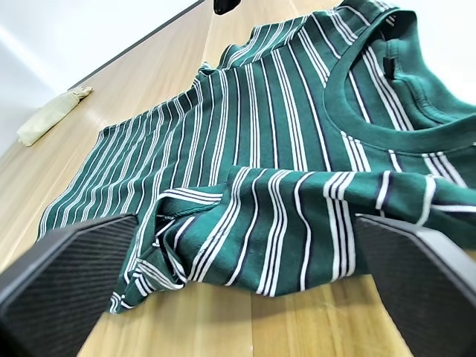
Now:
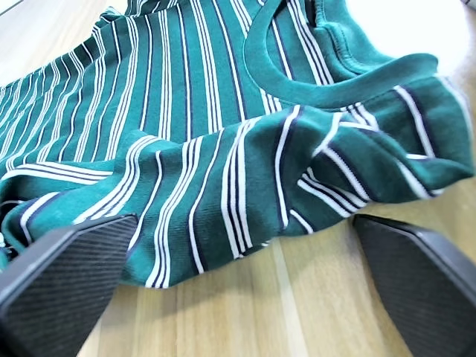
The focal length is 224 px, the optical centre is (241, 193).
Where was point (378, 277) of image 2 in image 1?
on the gripper
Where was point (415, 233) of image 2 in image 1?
on the gripper
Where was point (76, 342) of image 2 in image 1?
on the gripper
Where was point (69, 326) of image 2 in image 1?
on the gripper
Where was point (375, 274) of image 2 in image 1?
on the gripper
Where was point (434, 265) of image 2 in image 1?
on the gripper
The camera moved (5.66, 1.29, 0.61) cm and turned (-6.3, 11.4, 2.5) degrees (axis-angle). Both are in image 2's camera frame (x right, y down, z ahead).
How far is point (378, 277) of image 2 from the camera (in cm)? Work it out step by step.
In image 1: it moves with the camera, so can't triangulate
Depth: about 7.7 cm
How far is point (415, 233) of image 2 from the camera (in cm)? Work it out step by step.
In image 1: it moves with the camera, so can't triangulate
Depth: about 6.4 cm
